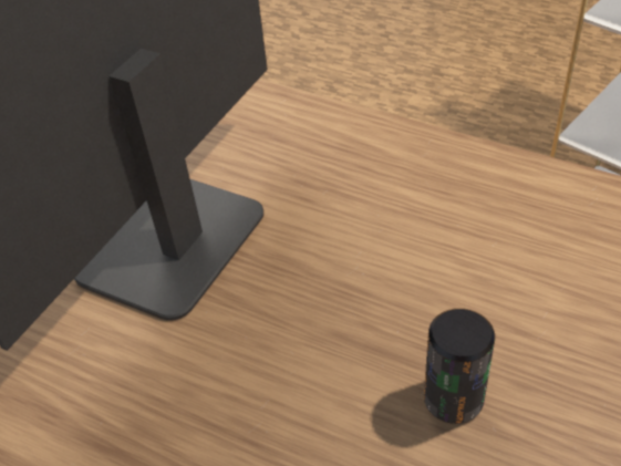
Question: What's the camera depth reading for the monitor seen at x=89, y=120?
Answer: ~32.8 inches.

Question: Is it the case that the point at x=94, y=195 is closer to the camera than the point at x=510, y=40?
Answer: Yes.

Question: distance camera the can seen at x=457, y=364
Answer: ~29.9 inches.

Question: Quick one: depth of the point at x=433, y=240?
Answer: ~40.5 inches.

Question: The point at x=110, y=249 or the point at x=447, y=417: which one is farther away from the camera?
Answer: The point at x=110, y=249.

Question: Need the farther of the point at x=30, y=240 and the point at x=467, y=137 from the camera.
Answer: The point at x=467, y=137.

